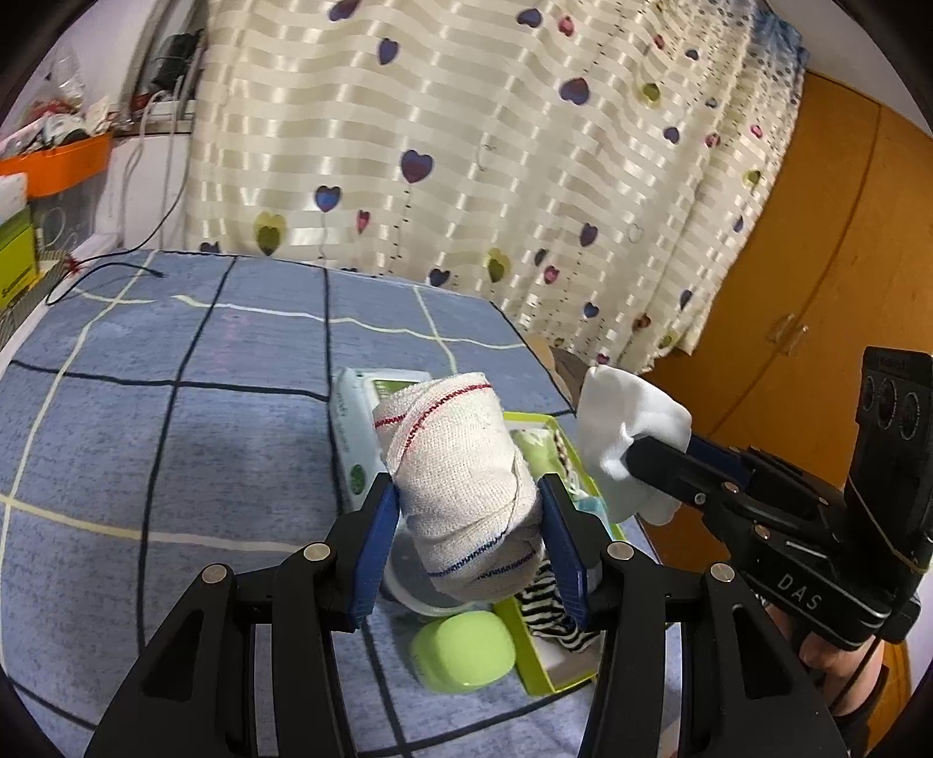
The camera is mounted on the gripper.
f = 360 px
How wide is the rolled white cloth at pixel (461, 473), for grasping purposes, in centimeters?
approximately 4.3 centimeters
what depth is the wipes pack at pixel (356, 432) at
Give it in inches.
approximately 11.0 inches
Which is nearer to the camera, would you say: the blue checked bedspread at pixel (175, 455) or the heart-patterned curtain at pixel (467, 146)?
the blue checked bedspread
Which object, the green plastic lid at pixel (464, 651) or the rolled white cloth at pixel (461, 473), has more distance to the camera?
the green plastic lid
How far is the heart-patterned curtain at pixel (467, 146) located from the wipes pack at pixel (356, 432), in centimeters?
approximately 53.7 centimeters
